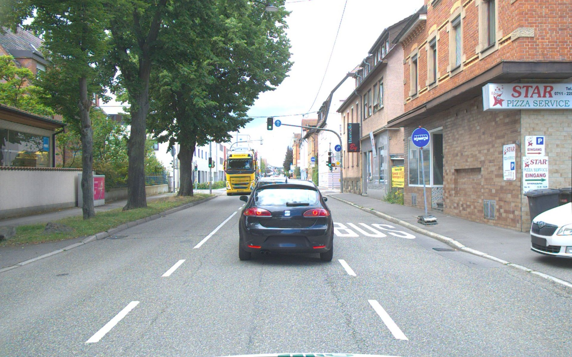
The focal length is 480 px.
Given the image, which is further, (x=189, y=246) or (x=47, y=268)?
(x=189, y=246)

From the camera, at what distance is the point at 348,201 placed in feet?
93.1

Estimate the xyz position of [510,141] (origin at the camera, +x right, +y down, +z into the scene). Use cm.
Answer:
(585, -87, 1280)

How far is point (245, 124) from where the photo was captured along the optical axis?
1260 inches

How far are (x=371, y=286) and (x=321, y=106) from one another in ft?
185

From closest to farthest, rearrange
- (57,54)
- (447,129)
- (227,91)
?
(57,54) < (447,129) < (227,91)

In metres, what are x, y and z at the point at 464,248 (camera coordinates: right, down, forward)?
(3.90, 1.58, 10.84)

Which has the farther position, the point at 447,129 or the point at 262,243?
the point at 447,129

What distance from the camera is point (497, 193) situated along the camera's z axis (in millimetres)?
13604

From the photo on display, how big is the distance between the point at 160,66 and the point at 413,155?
1187 cm

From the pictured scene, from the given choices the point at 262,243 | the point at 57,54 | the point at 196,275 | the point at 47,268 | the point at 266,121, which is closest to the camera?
the point at 196,275

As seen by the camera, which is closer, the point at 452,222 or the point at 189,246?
the point at 189,246

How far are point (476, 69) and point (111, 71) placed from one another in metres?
13.7

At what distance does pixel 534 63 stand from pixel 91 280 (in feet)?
34.7

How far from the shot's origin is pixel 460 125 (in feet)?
53.4

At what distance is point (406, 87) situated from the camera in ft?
75.3

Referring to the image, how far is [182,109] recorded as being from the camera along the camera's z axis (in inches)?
1227

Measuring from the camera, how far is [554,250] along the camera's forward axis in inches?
330

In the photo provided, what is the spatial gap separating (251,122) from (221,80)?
4043 millimetres

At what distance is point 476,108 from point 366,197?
17.0m

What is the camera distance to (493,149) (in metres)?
13.8

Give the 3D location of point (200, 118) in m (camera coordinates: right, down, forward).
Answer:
(-5.43, -3.27, 28.99)

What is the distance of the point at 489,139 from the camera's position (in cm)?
1406
